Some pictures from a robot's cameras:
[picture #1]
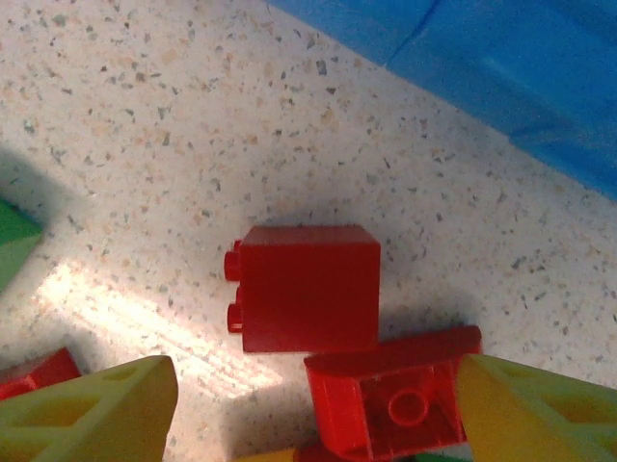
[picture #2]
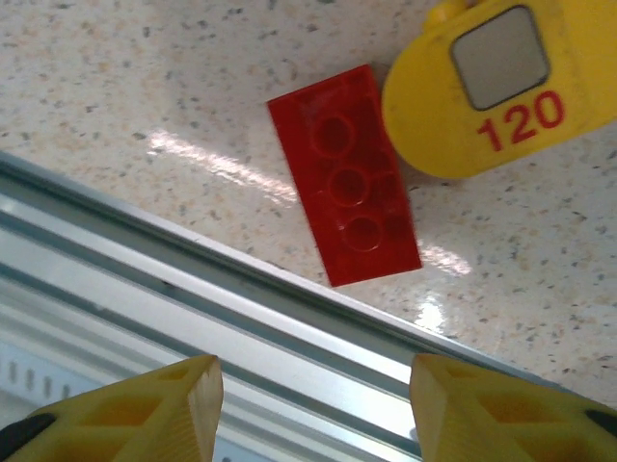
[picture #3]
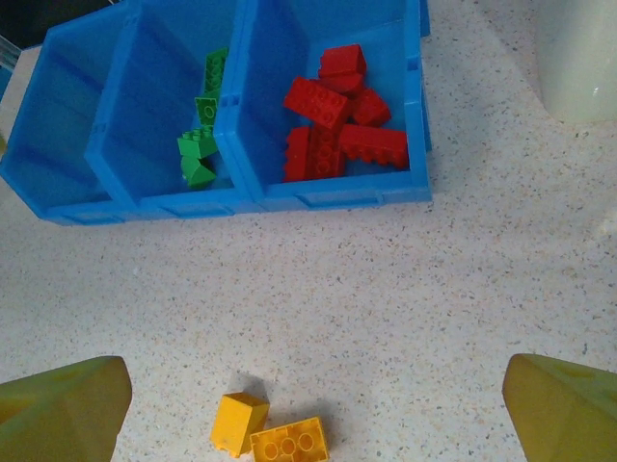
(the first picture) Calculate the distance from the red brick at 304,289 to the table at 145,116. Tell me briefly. Looks like 3.1 in.
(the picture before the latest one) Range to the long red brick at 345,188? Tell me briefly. 4.7 in.
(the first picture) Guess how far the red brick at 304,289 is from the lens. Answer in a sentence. I'd say 4.1 in.
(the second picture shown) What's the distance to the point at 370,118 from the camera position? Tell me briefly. Roughly 4.4 in.
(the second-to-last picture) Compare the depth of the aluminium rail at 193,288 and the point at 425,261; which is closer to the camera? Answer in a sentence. The point at 425,261 is closest.
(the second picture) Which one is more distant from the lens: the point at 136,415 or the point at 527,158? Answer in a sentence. The farther one is the point at 527,158.
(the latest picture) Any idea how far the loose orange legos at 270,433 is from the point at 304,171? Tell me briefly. Roughly 9.1 in in a straight line.
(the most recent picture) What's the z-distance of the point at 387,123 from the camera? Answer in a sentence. That's 14.7 in.
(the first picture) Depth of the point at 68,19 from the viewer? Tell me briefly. 4.6 in, roughly.
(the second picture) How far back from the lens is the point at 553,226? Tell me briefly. Maybe 5.1 in.
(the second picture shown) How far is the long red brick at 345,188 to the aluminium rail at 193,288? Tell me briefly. 3.6 in
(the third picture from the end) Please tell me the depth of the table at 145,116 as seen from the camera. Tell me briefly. 4.9 in from the camera.
